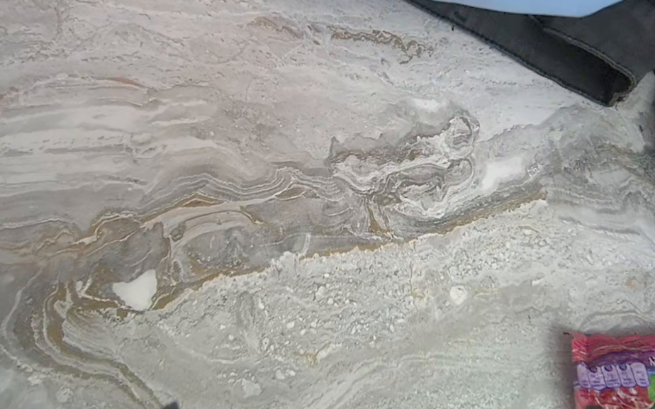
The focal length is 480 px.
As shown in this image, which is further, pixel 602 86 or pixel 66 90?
pixel 602 86

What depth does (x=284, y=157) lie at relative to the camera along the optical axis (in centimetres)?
29.1

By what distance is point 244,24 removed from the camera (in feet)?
1.006

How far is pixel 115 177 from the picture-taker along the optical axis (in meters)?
0.279

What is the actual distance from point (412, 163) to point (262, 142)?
0.093 metres

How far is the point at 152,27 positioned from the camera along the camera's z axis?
300 mm

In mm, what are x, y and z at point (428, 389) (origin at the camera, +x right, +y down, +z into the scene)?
(57, 95, 270)

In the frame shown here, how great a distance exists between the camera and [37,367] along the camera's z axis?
0.256 metres

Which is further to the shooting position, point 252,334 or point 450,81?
point 450,81

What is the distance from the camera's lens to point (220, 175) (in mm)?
284

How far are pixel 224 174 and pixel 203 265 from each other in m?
0.049

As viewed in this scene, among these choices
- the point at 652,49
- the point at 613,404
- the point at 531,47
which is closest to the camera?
the point at 613,404

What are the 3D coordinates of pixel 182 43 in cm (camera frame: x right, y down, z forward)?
(-8.8, -9.4, 29.9)

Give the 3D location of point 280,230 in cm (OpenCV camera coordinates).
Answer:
(-2.6, 1.3, 28.1)

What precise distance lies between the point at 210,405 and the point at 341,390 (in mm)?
67

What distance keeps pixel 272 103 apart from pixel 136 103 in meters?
0.077

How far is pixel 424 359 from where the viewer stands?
0.274 metres

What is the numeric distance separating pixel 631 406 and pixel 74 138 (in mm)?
334

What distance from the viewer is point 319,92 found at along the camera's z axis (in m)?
0.302

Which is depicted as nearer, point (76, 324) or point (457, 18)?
point (76, 324)

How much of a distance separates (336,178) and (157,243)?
0.104 meters

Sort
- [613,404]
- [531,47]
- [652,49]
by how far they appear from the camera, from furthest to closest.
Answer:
[531,47]
[652,49]
[613,404]

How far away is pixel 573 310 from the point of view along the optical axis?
0.945 ft
